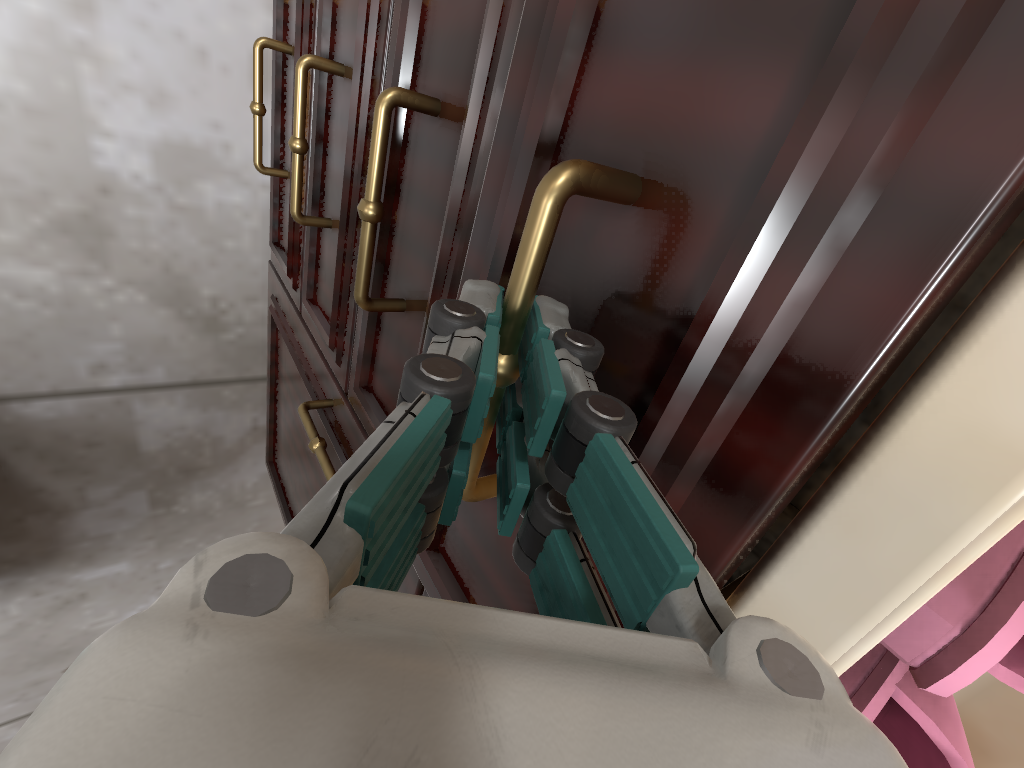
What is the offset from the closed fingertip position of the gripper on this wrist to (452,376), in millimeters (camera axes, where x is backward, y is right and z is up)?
(57, -8, -1)

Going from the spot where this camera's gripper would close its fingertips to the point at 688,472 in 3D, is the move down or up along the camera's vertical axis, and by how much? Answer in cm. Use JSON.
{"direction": "down", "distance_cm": 2.7}

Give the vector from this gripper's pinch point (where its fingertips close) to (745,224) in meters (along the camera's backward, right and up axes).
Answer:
(0.040, 0.059, 0.035)

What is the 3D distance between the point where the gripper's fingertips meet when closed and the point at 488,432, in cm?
2.4

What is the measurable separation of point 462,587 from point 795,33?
25.5 centimetres

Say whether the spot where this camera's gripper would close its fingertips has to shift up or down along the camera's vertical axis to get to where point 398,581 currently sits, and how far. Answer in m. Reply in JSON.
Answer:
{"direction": "down", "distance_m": 0.044}

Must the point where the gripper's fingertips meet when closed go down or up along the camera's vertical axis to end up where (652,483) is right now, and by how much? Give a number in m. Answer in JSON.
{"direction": "down", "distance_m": 0.020}

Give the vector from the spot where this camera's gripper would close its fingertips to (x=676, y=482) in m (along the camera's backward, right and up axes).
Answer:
(0.015, 0.051, -0.030)

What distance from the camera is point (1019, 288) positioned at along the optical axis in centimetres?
8.6

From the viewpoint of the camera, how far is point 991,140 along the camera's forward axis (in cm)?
8.1

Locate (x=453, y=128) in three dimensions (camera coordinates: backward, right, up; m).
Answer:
(-0.247, -0.031, 0.136)

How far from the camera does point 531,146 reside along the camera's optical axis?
6.50 inches

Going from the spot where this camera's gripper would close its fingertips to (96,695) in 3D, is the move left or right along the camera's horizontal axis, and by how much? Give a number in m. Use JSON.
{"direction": "left", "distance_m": 0.027}

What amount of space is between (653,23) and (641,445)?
0.391 feet

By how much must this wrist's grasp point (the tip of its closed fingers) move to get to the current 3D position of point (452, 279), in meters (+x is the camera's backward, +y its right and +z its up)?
(-0.107, -0.029, 0.055)

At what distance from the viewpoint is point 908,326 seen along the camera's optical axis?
0.306 feet

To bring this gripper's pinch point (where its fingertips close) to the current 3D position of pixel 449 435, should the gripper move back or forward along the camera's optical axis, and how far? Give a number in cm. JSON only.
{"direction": "back", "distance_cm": 5.4}

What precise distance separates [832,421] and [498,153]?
0.509ft

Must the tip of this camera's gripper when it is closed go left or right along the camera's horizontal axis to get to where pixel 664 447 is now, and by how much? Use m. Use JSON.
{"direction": "right", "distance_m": 0.048}

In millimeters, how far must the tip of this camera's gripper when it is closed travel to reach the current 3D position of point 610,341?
39
